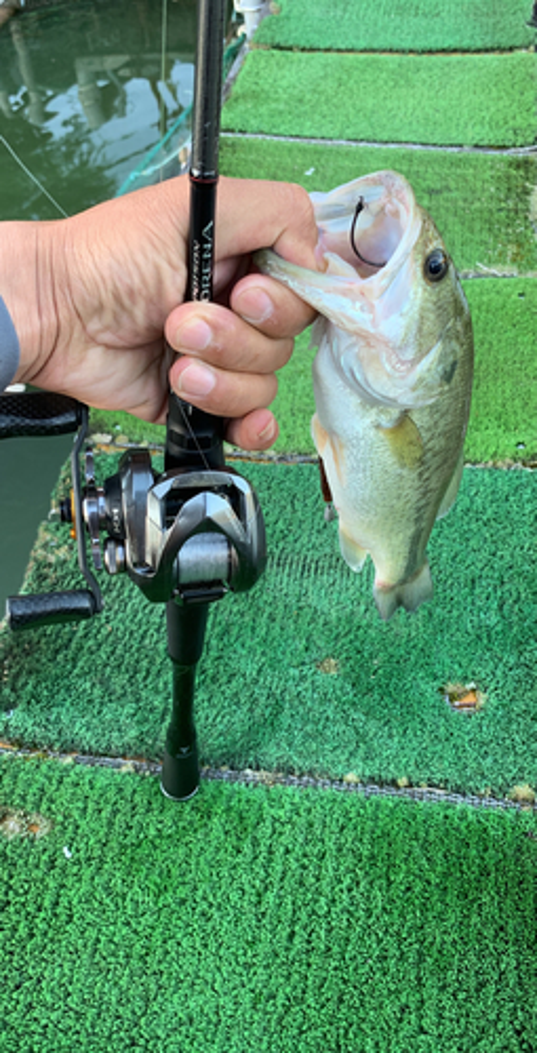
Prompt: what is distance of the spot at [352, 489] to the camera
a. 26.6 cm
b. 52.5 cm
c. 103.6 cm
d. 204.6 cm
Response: b

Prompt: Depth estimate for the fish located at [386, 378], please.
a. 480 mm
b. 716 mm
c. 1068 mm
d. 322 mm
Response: a

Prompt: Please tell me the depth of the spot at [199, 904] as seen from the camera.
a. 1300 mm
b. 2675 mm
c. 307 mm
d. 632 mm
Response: d

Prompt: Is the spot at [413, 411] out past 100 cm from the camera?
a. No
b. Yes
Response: a

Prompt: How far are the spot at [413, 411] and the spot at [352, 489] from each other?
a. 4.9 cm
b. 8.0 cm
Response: a

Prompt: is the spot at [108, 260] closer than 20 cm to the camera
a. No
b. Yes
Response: a

